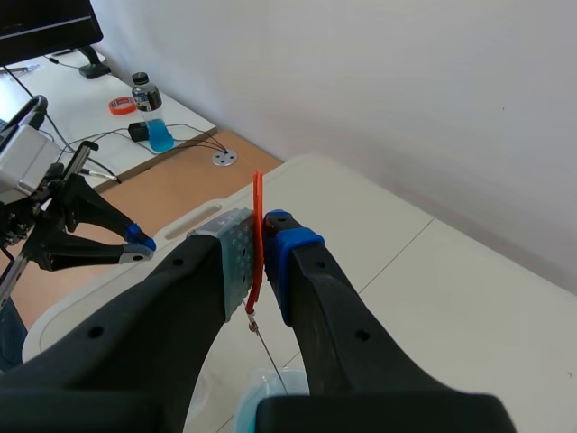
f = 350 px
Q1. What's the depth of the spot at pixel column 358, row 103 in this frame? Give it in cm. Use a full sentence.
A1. The depth at the spot at pixel column 358, row 103 is 72.1 cm.

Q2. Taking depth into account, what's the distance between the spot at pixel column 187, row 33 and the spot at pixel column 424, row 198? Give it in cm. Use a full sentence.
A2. Between the spot at pixel column 187, row 33 and the spot at pixel column 424, row 198, the distance is 80.3 cm.

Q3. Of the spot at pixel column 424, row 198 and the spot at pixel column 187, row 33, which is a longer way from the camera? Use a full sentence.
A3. Between the spot at pixel column 424, row 198 and the spot at pixel column 187, row 33, the object deeper in the scene is the spot at pixel column 187, row 33.

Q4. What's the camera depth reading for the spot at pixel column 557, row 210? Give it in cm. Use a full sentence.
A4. Relative to the camera, the spot at pixel column 557, row 210 sits at a depth of 55.2 cm.

